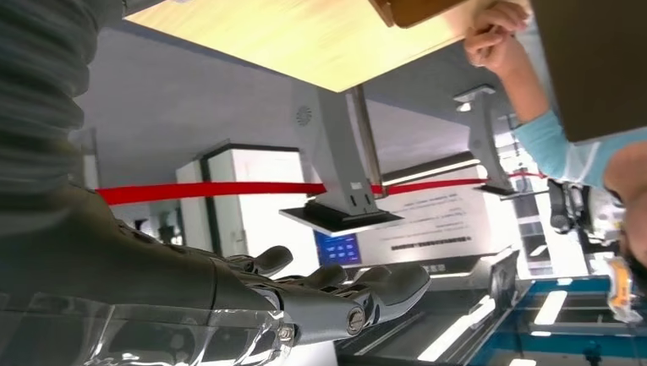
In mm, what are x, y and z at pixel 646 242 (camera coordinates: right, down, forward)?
(597, 109, 655)

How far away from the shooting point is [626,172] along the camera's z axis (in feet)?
2.342

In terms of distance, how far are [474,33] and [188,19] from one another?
0.392 m

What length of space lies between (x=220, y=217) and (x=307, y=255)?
1.003 m

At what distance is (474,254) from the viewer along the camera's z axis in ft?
20.531

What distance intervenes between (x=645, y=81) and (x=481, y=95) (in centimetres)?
342.2

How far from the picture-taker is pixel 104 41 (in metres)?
1.686

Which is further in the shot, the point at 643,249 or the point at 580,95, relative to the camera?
the point at 643,249

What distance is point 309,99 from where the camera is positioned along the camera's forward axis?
1593 millimetres

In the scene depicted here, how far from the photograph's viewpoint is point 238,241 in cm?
352.8

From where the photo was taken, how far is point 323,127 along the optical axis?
1.535 m

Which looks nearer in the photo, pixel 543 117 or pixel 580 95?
pixel 580 95

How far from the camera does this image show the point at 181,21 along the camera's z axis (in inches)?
16.43

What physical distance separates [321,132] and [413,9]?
130.9 centimetres

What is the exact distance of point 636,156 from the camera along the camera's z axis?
2.314 ft

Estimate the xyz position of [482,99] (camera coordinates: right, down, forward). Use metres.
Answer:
(1.473, -0.776, 3.326)

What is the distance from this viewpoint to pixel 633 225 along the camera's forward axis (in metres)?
0.675

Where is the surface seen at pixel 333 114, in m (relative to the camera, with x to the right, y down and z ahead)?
(0.045, -0.297, 1.579)

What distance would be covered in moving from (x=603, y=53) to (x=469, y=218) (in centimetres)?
649.6

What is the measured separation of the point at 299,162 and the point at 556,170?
345.9cm
